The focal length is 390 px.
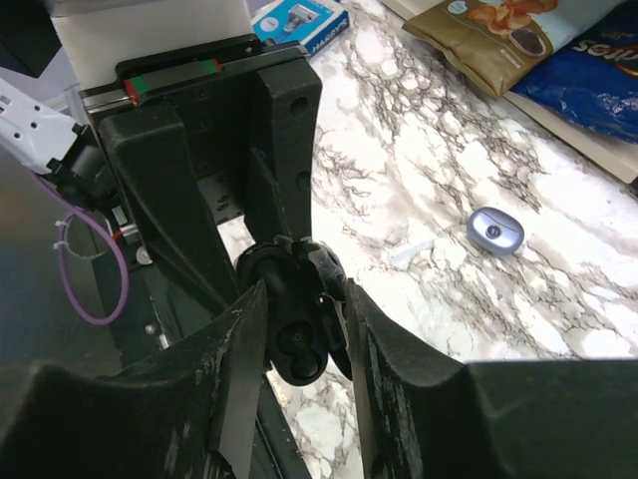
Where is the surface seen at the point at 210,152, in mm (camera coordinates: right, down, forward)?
(-43, -35, 151)

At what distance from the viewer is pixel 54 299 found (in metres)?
0.521

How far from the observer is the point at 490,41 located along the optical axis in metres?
0.500

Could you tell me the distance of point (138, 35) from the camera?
11.5 cm

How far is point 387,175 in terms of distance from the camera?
1.704ft

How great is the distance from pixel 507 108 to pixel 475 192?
0.458 ft

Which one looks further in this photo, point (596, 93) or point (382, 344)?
point (596, 93)

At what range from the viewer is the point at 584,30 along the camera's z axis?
1.579ft

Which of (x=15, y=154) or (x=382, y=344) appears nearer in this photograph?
(x=382, y=344)

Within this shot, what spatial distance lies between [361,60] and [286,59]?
20.39 inches

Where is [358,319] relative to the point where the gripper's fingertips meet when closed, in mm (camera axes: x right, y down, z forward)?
(16, 2, -41)

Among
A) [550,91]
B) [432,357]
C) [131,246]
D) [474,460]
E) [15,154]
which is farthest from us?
[131,246]

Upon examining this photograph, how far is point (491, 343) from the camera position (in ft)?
1.388

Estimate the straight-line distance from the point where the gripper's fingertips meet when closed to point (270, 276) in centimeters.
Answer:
1.8

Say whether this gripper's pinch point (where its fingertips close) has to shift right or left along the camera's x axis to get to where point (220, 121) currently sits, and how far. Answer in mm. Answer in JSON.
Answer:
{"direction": "left", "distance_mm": 30}

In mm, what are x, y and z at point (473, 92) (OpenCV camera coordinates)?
(213, -210, 548)

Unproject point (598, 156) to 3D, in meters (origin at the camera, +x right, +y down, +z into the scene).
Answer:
(0.329, -0.101, 0.460)

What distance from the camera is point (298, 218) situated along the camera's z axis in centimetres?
16.5

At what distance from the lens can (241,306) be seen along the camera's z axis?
4.60 inches

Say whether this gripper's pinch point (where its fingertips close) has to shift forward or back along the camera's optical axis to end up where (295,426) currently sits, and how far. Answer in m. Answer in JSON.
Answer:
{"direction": "forward", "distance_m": 0.273}

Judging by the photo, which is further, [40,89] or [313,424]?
[40,89]

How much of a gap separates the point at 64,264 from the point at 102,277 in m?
0.062

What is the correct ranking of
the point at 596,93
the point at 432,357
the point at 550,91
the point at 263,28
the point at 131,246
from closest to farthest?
the point at 432,357 < the point at 596,93 < the point at 550,91 < the point at 131,246 < the point at 263,28

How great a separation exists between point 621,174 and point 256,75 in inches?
19.23

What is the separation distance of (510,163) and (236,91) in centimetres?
45.9

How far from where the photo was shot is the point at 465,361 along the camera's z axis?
0.421 metres

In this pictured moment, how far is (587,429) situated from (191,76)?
0.129 m
